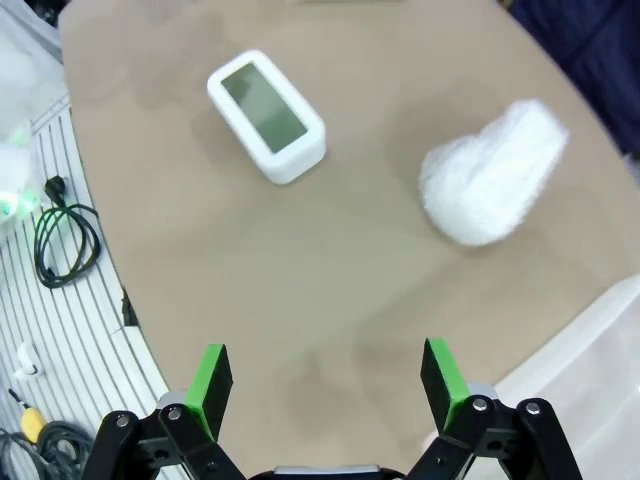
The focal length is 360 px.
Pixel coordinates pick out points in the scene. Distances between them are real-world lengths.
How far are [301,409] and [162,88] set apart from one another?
1.335 feet

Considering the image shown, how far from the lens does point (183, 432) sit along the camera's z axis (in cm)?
8.6

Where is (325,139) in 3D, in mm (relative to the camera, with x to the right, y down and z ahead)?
(5, -104, 340)

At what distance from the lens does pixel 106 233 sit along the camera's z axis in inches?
14.72

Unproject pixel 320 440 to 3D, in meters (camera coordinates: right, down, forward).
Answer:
(0.000, 0.187, 0.320)

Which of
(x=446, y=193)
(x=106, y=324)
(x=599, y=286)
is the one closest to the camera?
(x=446, y=193)

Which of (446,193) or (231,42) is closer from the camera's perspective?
(446,193)

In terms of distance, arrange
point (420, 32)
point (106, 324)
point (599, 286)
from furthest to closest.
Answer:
1. point (106, 324)
2. point (420, 32)
3. point (599, 286)

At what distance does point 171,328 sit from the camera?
13.77 inches

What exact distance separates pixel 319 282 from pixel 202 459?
0.272 meters

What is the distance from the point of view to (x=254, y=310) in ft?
1.138

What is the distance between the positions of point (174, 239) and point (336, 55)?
27.9 cm

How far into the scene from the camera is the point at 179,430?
0.284 feet

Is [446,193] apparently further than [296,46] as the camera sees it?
No

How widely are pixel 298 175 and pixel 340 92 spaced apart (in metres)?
0.111

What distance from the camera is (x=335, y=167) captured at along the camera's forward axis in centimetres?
36.5

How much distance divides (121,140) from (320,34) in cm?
27.9

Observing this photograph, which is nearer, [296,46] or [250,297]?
[250,297]

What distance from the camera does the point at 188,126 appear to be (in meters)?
0.387

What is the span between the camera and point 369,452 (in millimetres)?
315

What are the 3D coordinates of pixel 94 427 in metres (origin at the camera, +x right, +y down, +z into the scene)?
(-0.371, 0.295, 0.464)

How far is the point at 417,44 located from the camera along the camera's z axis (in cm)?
38.4

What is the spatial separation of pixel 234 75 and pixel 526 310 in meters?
0.384
